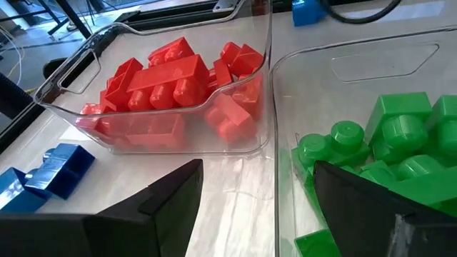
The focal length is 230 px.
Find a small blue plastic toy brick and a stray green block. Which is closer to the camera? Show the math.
Small blue plastic toy brick: pixel (56, 178), depth ~ 27.0 cm
Stray green block: pixel (395, 132), depth ~ 16.7 cm
Compare the depths: 16.7 < 27.0
Closer to the camera: stray green block
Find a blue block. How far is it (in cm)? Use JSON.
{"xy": [19, 200], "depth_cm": 26.6}
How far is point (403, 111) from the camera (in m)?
0.165
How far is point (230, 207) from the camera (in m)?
0.234
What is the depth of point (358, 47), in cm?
33.8
